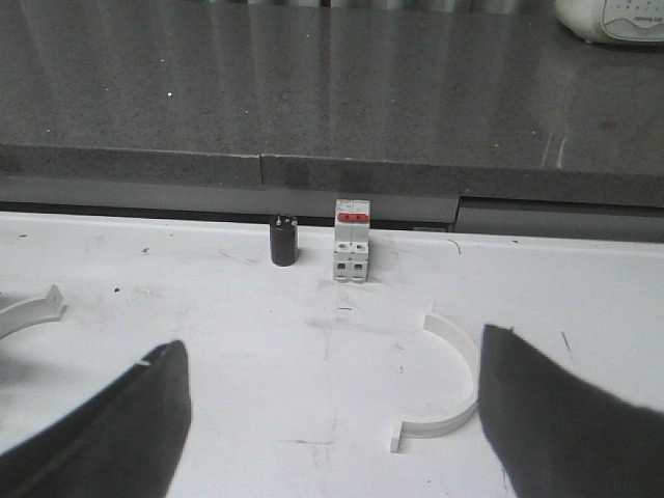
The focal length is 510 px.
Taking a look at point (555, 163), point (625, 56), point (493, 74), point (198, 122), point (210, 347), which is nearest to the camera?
point (210, 347)

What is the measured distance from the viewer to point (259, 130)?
60.1 cm

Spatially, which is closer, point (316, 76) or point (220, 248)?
point (220, 248)

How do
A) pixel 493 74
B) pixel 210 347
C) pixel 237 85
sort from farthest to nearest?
pixel 493 74 → pixel 237 85 → pixel 210 347

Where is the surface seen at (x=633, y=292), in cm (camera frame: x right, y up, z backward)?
(31.5, -5.7, -53.3)

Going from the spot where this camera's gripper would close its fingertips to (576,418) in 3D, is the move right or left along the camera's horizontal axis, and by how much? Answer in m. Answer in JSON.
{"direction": "right", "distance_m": 0.035}

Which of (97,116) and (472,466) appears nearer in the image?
(472,466)

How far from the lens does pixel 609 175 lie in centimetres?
53.4

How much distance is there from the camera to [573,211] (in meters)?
0.58

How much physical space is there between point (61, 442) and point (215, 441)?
0.35 m

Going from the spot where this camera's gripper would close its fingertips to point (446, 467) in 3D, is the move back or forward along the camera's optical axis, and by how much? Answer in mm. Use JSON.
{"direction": "forward", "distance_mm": 266}

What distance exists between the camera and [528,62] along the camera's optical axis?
0.79 m

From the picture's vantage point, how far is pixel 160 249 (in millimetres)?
573

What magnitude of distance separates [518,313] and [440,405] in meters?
0.14

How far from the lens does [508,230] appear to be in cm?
60.6

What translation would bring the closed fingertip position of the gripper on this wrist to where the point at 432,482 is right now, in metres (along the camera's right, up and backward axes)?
(0.072, -0.146, -0.256)

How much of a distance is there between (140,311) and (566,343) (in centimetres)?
40.5

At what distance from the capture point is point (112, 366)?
1.467ft

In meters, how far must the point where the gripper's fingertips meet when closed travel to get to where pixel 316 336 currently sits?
0.37

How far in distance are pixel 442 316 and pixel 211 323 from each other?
0.22m

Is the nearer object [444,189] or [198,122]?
[444,189]

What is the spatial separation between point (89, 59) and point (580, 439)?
852mm

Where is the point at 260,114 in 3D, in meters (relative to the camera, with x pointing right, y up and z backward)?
(-0.084, 0.152, -0.634)

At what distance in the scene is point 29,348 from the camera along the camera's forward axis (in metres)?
0.46

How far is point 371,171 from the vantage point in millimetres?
554

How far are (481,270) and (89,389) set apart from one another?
39.7 centimetres

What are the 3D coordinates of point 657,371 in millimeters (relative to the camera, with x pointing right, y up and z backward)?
(289, -119, -454)
